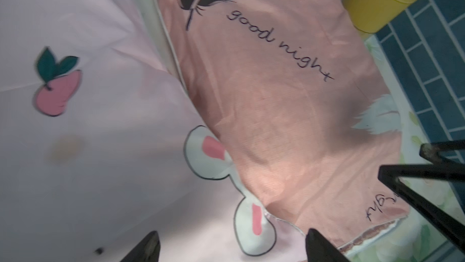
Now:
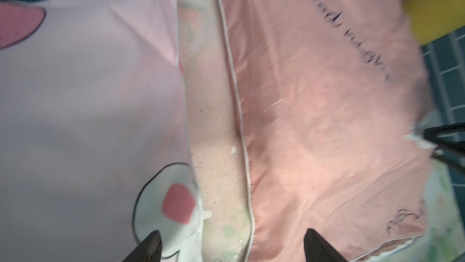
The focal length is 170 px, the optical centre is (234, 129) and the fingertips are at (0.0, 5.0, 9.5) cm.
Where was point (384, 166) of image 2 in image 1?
[337, 159]
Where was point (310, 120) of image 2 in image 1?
[250, 132]
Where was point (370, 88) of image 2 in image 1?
[307, 90]
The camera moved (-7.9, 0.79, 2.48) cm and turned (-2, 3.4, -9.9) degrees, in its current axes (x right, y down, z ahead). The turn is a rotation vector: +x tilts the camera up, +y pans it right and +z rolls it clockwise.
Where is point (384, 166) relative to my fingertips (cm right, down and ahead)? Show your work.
In image 1: (337, 159)
Lens distortion: small
With the camera's turn undone = (337, 159) rotated by (2, -3.4, 9.9) degrees = (317, 168)
Disparity in x = 317 - 384 = -67 px
Pixels from centre = 317 - 234 = 83 px
Depth = (focal length * move right - pixels from centre * move ahead) / disparity = (170 * (-7.9) - 83 * 2.48) / (-67) = (-1343 - 205.84) / (-67) = -1548.84 / (-67) = 23.1 cm
Right of the camera ≈ 20.4 cm
Down from the camera ≈ 4.7 cm
From the fingertips = (right, down, depth) - fingertips = (20.4, 4.7, 23.1) - (0.0, 5.0, 9.5) = (20.4, -0.3, 13.6) cm
Between the fingers? no
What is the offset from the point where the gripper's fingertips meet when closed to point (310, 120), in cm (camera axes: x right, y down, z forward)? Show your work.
In image 1: (250, 132)
Lens distortion: small
With the camera's turn undone = (250, 132) rotated by (2, -3.4, 9.9) degrees = (240, 128)
Disparity in x = 240 - 310 = -70 px
Pixels from centre = 240 - 234 = 6 px
Depth = (focal length * move right - pixels from centre * move ahead) / disparity = (170 * (-7.9) - 6 * 2.48) / (-70) = (-1343 - 14.88) / (-70) = -1357.88 / (-70) = 19.4 cm
Right of the camera = (x - centre x) * depth / focal length = (310 - 234) * 19.4 / 170 = 8.7 cm
Down from the camera = (y - centre y) * depth / focal length = (120 - 129) * 19.4 / 170 = -1.0 cm
From the fingertips = (right, down, depth) - fingertips = (8.7, -1.0, 19.4) - (0.0, 5.0, 9.5) = (8.7, -6.0, 9.9) cm
Between the fingers? no
